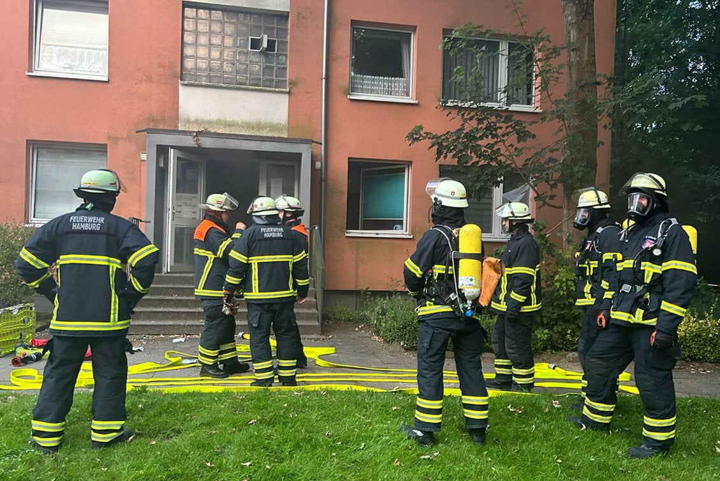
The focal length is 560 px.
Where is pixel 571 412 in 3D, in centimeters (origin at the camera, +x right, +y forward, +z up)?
(202, 541, -164)

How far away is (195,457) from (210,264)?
2.87 meters

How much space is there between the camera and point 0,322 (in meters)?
7.26

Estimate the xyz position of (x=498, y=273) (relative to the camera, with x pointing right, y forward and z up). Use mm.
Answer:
(1131, 4609, -271)

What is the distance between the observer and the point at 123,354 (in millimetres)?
4342

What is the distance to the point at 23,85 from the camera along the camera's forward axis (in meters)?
10.7

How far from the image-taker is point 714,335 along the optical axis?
8.78m

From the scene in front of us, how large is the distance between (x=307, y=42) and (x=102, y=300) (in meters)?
8.87

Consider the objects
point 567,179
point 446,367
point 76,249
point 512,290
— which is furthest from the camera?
point 567,179

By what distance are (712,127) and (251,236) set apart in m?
17.3

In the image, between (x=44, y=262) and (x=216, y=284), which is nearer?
(x=44, y=262)

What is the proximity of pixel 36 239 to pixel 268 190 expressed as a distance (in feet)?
26.9

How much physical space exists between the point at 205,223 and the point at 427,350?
3.39m

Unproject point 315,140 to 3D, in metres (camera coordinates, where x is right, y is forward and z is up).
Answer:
(-0.93, 11.77, 2.11)

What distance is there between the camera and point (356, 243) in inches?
471

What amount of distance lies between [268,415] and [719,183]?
54.2ft

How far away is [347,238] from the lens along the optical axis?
39.2ft

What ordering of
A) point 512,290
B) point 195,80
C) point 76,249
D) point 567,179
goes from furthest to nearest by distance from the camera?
1. point 195,80
2. point 567,179
3. point 512,290
4. point 76,249

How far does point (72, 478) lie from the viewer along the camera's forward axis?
12.5 feet

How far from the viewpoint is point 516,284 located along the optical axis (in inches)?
240

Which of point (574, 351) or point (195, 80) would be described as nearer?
point (574, 351)

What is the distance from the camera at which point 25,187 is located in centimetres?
1080

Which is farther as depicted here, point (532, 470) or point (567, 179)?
point (567, 179)
